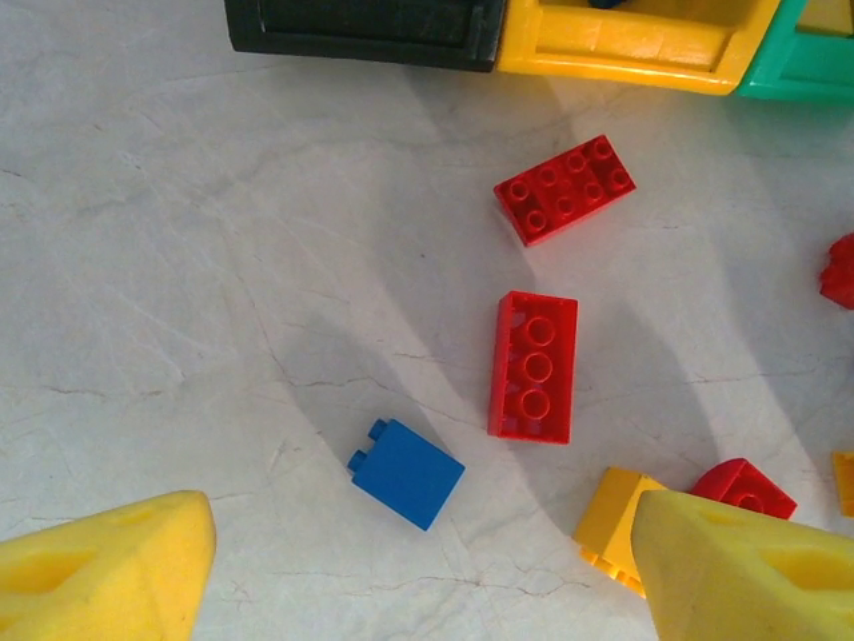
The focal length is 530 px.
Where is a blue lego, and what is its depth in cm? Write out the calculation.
Pixel: (404, 470)
Edge pixels: (371, 449), (446, 499)
Span in pixels = √((446 − 371)² + (499 − 449)²) = 90 px
Actual span ≈ 3.8 cm
Distance = focal length × actual span / span in pixels = 530 × 3.8 / 90 = 22.4 cm
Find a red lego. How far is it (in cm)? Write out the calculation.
Pixel: (535, 337)
Edge pixels: (528, 440), (541, 295)
Span in pixels = √((541 − 528)² + (440 − 295)²) = 146 px
Actual span ≈ 6.4 cm
Distance = focal length × actual span / span in pixels = 530 × 6.4 / 146 = 23.2 cm
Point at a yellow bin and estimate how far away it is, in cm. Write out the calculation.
Pixel: (695, 46)
Edge pixels: (501, 47), (757, 47)
Span in pixels = 757 − 501 = 256 px
Actual span ≈ 12.0 cm
Distance = focal length × actual span / span in pixels = 530 × 12.0 / 256 = 24.8 cm
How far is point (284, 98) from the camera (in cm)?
25.9
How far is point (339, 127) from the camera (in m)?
0.260
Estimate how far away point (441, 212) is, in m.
0.259
